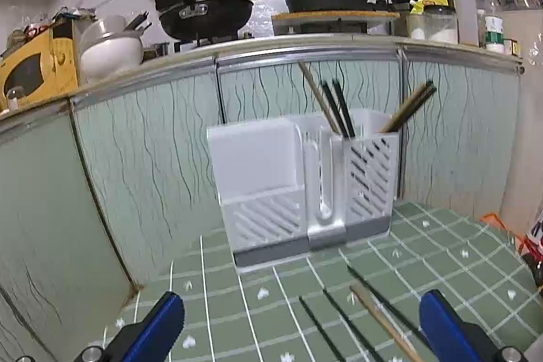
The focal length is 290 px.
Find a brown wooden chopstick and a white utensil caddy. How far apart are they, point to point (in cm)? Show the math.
Brown wooden chopstick: pixel (410, 352), depth ≈ 24.9 cm
White utensil caddy: pixel (299, 188), depth ≈ 34.4 cm
Gap across the image ≈ 20.4 cm
Depth gap = 34.4 - 24.9 = 9.5 cm
Straight-line distance = √(gap across the image² + depth gap²) = √(20.4² + 9.5²) = 22.5 cm
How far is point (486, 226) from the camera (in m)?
0.413
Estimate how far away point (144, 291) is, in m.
0.347
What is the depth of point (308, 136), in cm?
39.9
